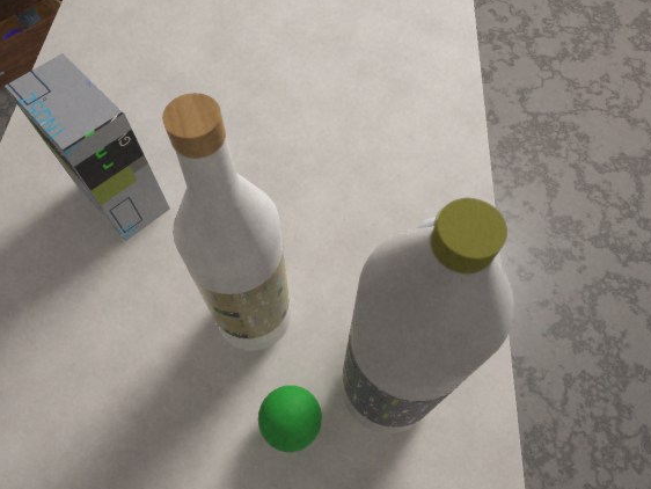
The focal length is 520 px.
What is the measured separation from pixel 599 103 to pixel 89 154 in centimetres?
189.4

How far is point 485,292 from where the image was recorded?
24.9 cm

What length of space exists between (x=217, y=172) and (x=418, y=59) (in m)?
0.50

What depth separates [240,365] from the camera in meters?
0.51

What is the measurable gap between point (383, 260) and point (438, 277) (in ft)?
0.15

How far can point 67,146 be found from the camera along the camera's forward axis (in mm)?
428

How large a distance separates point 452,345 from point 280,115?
0.46 metres

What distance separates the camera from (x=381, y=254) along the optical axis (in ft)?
0.95

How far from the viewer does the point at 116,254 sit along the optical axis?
561 millimetres

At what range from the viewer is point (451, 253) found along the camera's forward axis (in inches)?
8.73

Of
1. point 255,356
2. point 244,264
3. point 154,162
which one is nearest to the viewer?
point 244,264

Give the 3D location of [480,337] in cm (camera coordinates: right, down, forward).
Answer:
(7.9, 4.8, 26.4)

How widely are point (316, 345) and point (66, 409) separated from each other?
246mm

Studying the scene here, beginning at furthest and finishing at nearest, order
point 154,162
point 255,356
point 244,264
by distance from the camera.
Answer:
point 154,162 > point 255,356 > point 244,264

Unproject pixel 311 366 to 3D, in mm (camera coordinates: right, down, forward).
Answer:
(-14, 120, 508)

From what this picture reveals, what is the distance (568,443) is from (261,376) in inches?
44.89

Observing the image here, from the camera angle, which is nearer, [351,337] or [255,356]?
[351,337]

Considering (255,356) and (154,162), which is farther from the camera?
(154,162)

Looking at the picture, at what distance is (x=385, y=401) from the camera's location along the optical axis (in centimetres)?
36.5

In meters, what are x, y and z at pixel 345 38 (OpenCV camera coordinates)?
(0.028, -0.286, 0.721)

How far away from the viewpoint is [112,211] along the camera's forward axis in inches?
20.47

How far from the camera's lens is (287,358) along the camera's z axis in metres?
0.51
